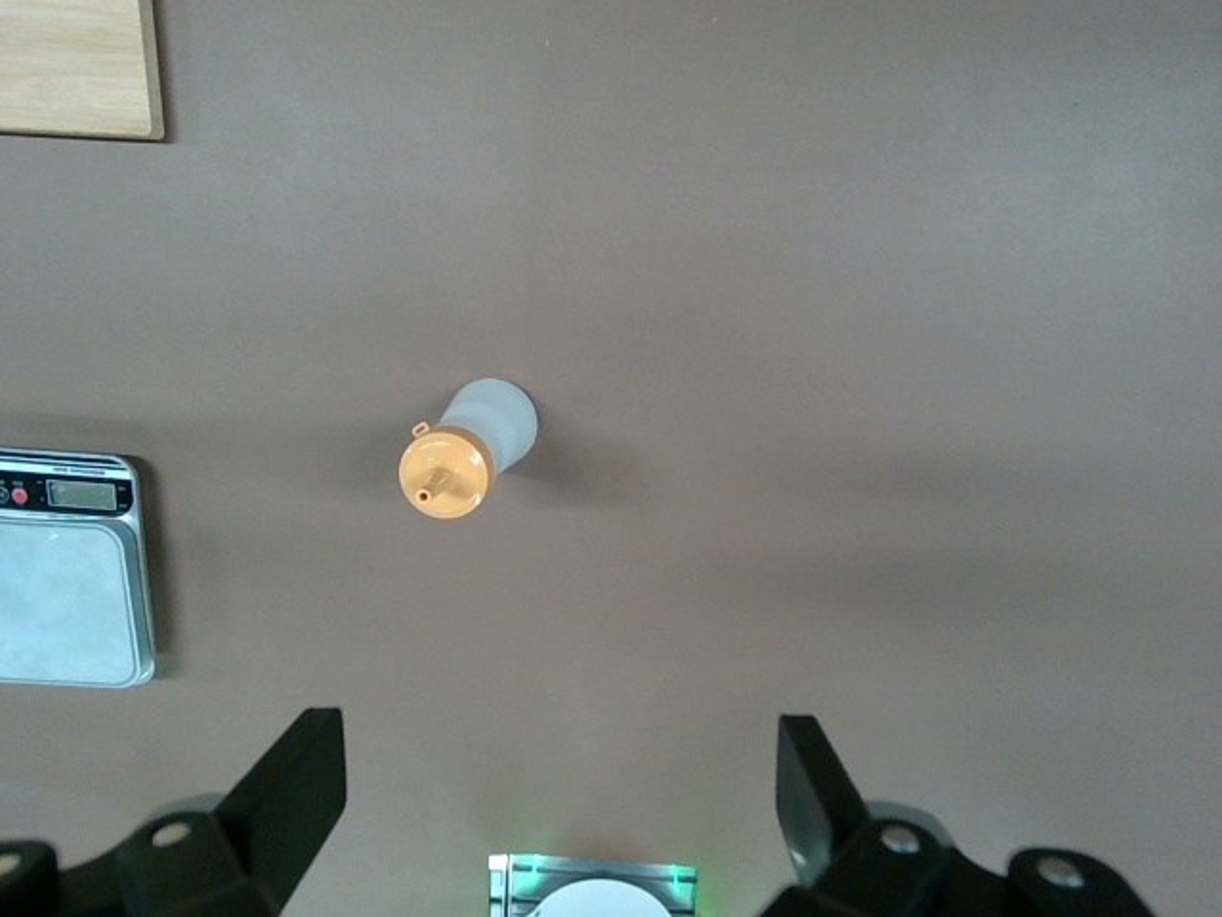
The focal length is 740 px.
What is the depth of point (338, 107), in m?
0.529
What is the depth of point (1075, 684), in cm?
63.1
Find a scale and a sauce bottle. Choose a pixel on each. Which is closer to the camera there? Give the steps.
Scale: pixel (67, 595), depth ≈ 59.5 cm
Sauce bottle: pixel (463, 453), depth ≈ 42.8 cm
Compare the depths: 42.8 < 59.5
Closer to the camera: sauce bottle
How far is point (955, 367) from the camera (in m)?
0.565
